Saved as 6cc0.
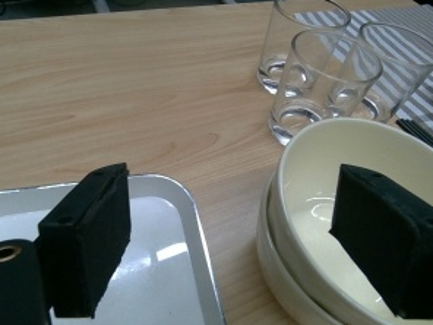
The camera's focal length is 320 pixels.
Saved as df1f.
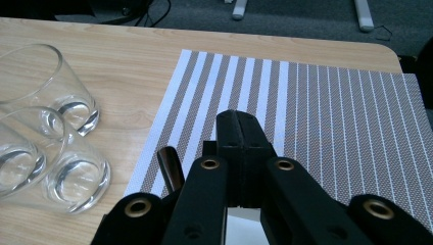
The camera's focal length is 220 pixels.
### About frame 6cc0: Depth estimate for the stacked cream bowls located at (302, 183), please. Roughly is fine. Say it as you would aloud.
Eight inches.

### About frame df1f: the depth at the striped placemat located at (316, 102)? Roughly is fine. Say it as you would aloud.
Ten inches.

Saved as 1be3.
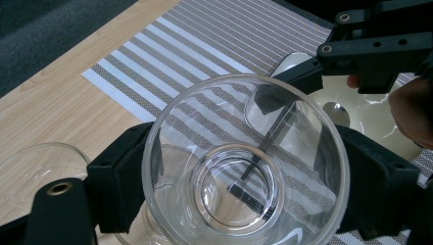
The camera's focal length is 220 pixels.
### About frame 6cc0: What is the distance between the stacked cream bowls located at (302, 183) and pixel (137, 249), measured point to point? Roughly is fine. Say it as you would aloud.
Five inches.

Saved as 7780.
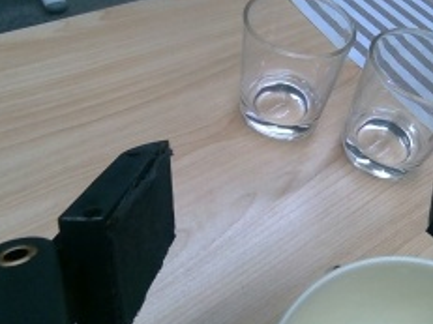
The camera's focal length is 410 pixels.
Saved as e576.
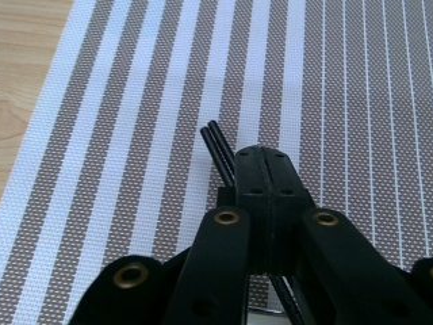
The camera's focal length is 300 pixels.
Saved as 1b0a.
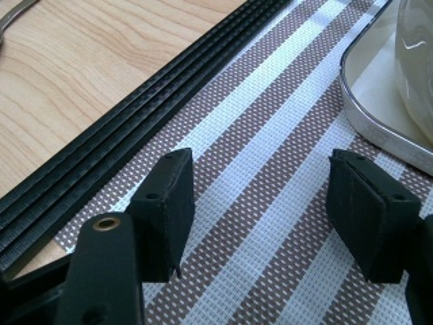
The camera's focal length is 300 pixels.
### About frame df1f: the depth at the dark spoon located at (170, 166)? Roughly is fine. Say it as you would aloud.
Four inches.

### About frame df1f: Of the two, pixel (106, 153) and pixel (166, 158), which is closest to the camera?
Pixel (166, 158).

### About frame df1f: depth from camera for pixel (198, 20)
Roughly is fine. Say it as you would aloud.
Fifty-five inches.

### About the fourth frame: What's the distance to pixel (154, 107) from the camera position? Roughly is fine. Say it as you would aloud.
Twelve inches.

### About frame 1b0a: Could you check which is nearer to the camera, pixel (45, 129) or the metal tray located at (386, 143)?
The metal tray located at (386, 143).

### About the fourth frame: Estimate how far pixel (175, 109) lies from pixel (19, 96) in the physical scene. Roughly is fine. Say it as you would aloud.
Four inches.

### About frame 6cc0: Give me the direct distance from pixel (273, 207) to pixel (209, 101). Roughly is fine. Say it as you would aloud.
Seven inches.

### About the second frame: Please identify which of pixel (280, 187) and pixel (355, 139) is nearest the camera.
Pixel (280, 187).

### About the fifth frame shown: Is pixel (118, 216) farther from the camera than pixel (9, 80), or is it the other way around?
Pixel (9, 80).

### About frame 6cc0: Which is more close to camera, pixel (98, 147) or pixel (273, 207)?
Pixel (273, 207).

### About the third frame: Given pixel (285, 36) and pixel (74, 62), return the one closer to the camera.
Pixel (74, 62).

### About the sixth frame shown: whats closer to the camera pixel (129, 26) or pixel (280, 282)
Pixel (280, 282).

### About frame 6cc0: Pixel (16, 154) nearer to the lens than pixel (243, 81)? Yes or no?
Yes.

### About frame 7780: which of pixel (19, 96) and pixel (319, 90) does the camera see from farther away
Pixel (19, 96).

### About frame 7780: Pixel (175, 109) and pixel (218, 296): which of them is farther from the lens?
Pixel (175, 109).

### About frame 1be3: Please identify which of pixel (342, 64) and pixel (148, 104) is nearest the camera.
Pixel (342, 64).

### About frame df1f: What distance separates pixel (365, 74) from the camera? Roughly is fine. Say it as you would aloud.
Eleven inches.

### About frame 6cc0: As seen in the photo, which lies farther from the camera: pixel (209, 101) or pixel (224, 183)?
Pixel (209, 101).

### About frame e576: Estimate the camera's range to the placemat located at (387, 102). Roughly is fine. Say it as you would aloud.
Six inches.

